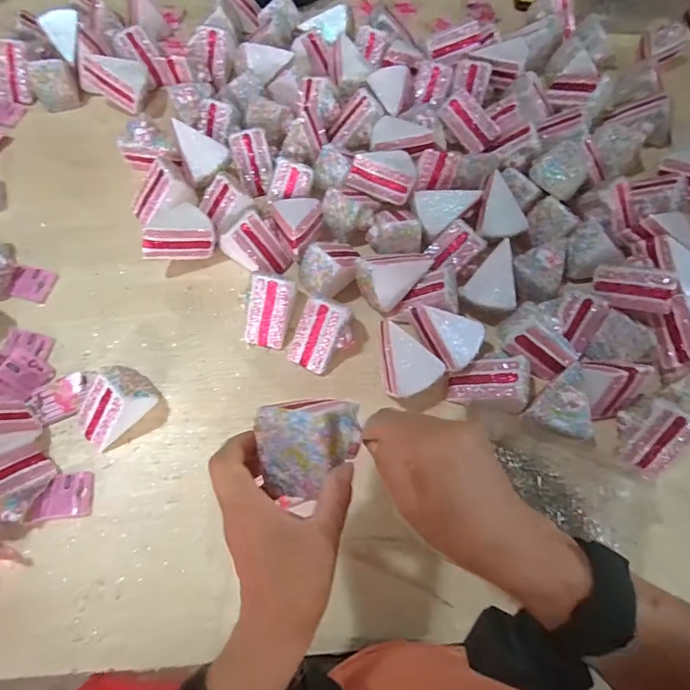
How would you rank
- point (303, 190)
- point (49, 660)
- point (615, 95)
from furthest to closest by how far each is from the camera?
1. point (615, 95)
2. point (303, 190)
3. point (49, 660)

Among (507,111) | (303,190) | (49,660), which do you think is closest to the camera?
(49,660)

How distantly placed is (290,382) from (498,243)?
1.052 feet

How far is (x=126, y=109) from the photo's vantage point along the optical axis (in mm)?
704

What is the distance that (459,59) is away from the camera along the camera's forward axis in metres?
0.748

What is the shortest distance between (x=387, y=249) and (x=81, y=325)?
16.56 inches

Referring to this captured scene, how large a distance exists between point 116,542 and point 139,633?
9.3 cm

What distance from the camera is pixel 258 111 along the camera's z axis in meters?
0.668

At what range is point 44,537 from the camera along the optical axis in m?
0.476

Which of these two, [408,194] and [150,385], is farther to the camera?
[408,194]

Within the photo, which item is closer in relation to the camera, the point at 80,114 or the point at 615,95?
the point at 80,114

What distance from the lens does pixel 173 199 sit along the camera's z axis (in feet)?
1.944

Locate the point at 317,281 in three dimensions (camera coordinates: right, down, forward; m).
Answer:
(-0.037, -0.083, 0.577)

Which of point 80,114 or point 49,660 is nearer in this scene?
point 49,660

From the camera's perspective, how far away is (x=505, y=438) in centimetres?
55.3

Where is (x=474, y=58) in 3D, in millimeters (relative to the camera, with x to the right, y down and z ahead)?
(214, -476, 743)

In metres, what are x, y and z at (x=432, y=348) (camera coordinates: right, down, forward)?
(0.104, 0.003, 0.544)

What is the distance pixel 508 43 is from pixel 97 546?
3.164 ft

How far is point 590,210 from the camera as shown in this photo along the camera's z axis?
2.206 feet

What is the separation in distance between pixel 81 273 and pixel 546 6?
95.2cm

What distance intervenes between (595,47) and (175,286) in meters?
0.862

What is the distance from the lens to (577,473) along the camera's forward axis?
556 mm

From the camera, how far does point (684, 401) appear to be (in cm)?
56.7
